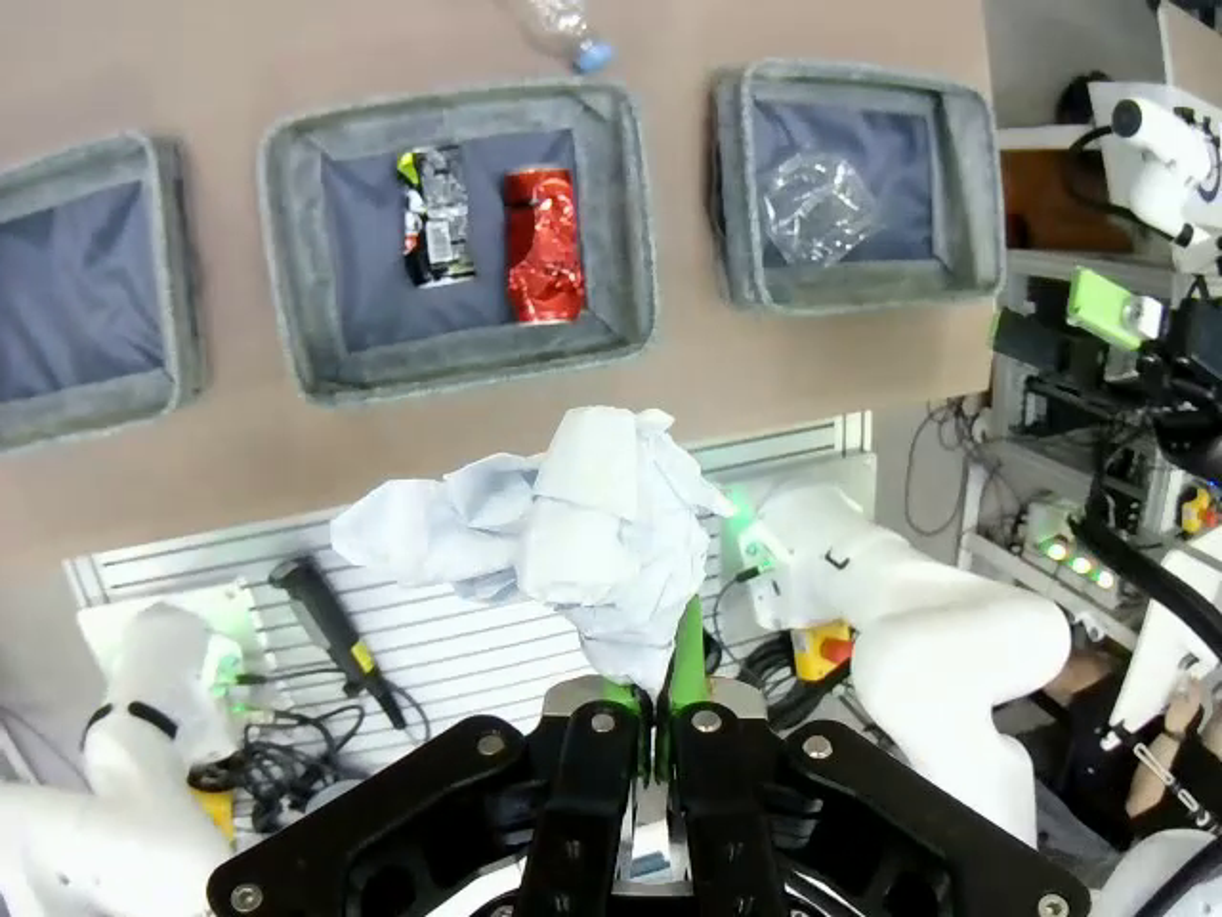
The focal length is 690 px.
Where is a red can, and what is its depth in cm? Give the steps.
Location: (541, 201)
Opposite edges: (541, 166), (548, 323)
Apparent size = √((548 - 541)² + (323 - 166)²) = 157 px
Physical size ≈ 12.3 cm
Distance = focal length × physical size / apparent size = 690 × 12.3 / 157 = 54.1 cm
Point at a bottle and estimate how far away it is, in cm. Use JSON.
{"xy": [583, 42], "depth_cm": 49.3}
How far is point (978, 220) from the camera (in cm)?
60.7
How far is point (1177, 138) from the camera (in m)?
0.74
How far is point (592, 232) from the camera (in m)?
0.56
